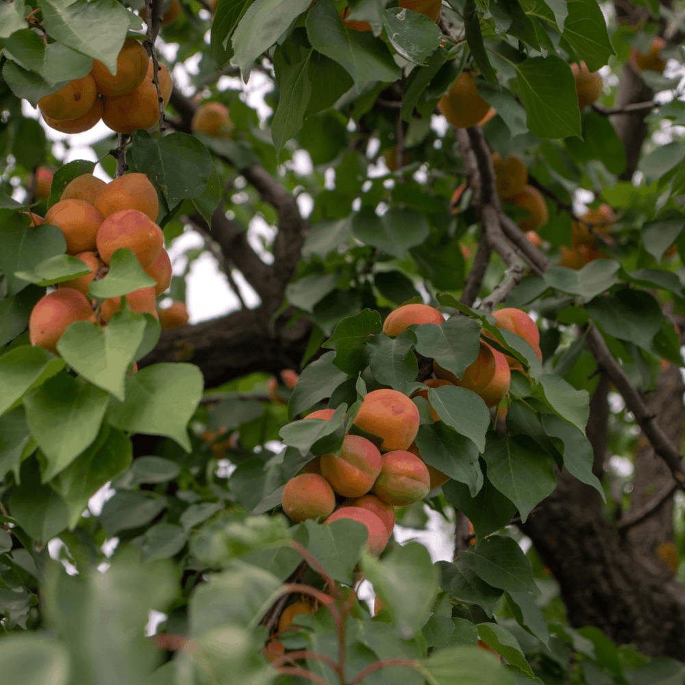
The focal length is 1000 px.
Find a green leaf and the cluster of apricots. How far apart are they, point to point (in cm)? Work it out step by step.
Green leaf: at (64, 419), depth: about 62.3 cm
Cluster of apricots: at (396, 436), depth: about 76.6 cm
Difference in the image plane: about 21.5 cm
Depth difference = 76.6 - 62.3 = 14.3 cm
Straight-line distance = sqrt(difference in the image plane^2 + depth difference^2) = sqrt(21.5^2 + 14.3^2) = 25.8 cm
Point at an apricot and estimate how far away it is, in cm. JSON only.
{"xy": [57, 316], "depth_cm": 66.8}
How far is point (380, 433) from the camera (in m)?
0.77
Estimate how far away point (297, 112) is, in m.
0.87
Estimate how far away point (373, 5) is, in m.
0.75
